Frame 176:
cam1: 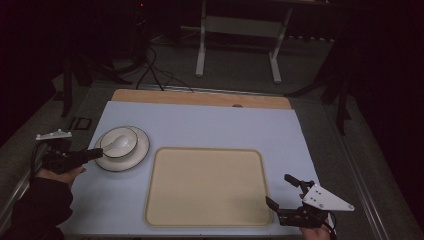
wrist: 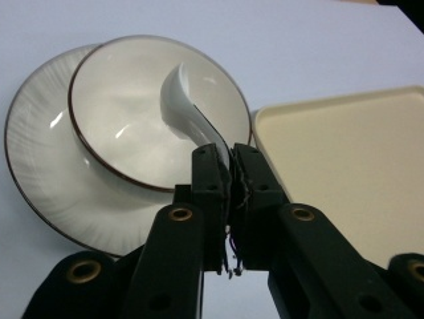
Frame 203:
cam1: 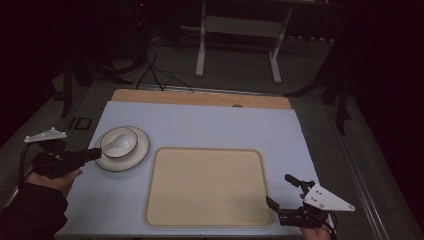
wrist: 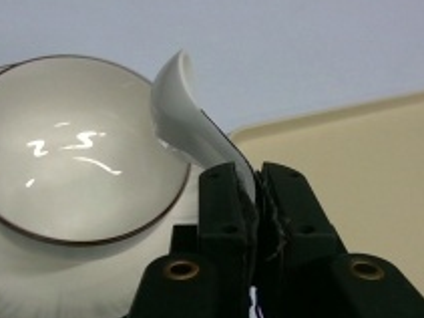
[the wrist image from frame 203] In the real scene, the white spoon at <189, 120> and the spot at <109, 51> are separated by 0.232 metres, point to point.
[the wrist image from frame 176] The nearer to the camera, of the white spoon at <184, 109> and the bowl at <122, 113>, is the white spoon.
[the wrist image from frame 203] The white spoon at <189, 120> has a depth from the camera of 0.153 metres.
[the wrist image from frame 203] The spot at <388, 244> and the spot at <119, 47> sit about 0.266 metres from each other.
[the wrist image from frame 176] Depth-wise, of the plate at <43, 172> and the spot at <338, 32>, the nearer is the plate at <43, 172>.
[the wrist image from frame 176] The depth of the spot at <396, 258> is 0.062 metres.
